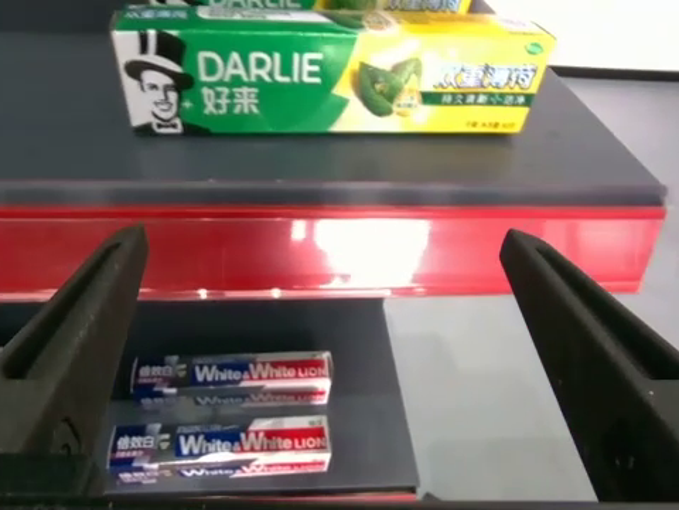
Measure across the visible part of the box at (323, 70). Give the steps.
Physical span ≈ 19.3 cm
Opposite edges: (120, 70), (545, 70)
Span in pixels = 545 − 120 = 425 px
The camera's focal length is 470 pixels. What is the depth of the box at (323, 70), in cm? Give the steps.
Depth = focal length × physical span ÷ span in pixels = 470 × 19.3 ÷ 425 = 21.3 cm
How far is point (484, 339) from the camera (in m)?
1.215
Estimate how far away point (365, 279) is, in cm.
21.1
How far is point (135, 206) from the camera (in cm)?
19.1
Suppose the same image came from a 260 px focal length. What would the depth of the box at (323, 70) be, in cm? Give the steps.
Depth = focal length × physical span ÷ span in pixels = 260 × 19.3 ÷ 425 = 11.8 cm
